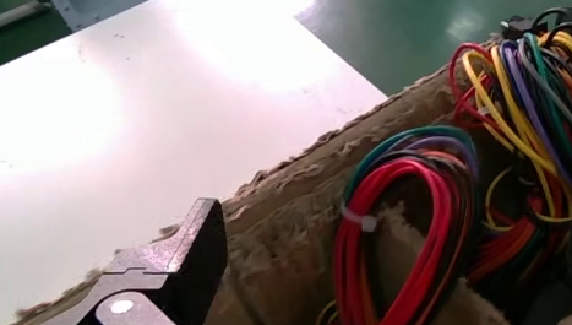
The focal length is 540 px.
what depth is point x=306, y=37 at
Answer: 743 mm
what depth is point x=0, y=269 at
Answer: 583 mm
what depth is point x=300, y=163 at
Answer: 188 mm
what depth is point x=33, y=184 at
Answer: 663 mm
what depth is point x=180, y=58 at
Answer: 767 mm
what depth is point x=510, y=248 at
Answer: 193 mm
